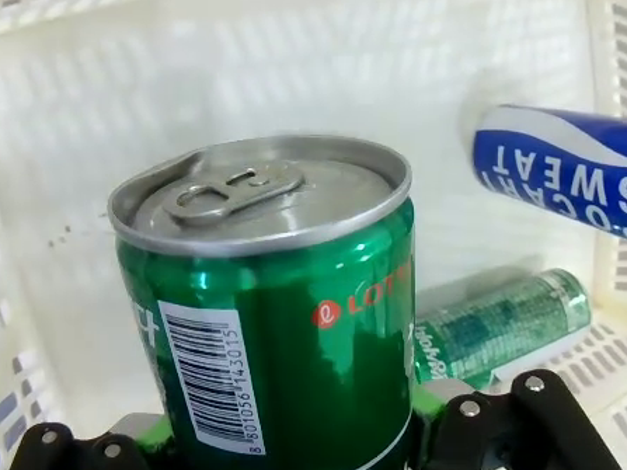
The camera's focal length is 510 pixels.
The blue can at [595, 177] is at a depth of 7.5 in.
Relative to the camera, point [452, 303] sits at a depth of 11.8 in.
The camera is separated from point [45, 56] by 7.6 in.
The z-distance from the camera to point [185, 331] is 3.4 in.
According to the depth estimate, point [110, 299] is 9.2 in from the camera.
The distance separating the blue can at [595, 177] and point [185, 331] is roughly 7.1 in.
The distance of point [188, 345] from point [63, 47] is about 6.8 in.
